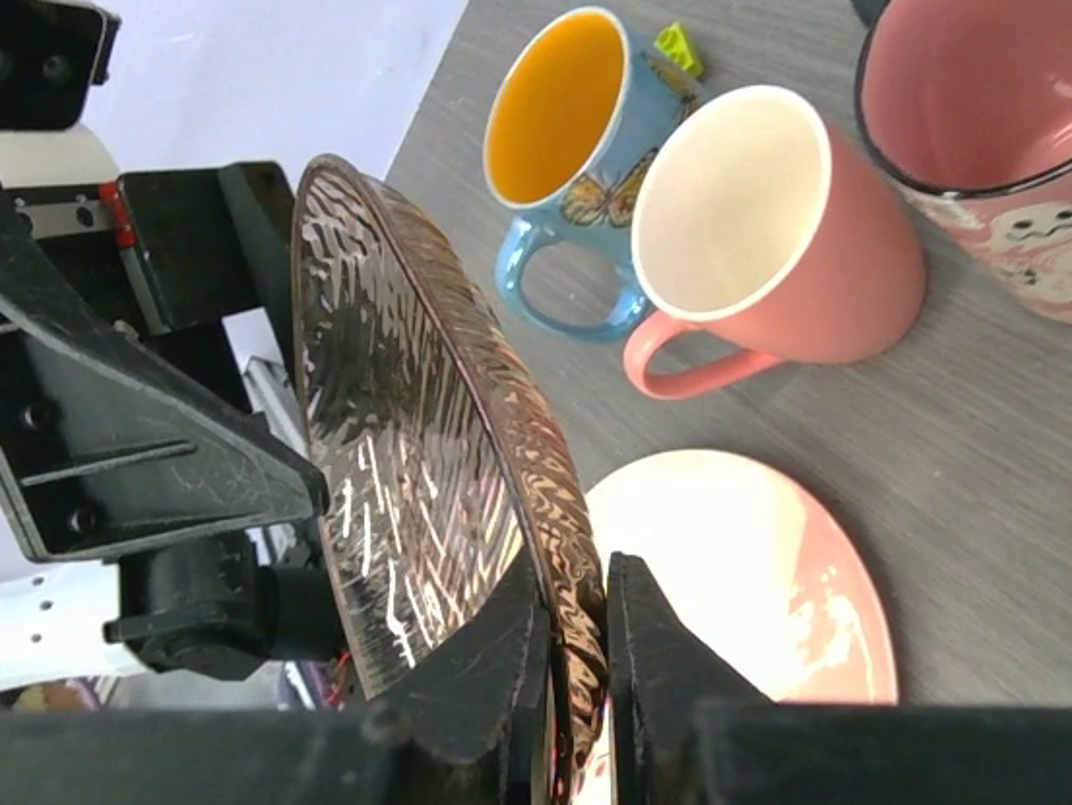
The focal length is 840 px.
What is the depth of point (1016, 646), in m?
0.29
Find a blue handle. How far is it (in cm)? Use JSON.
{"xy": [530, 237], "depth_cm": 35.6}
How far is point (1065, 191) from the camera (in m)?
0.20
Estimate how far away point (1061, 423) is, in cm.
29.4
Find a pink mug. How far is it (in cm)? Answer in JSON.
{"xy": [791, 266], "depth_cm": 26.1}
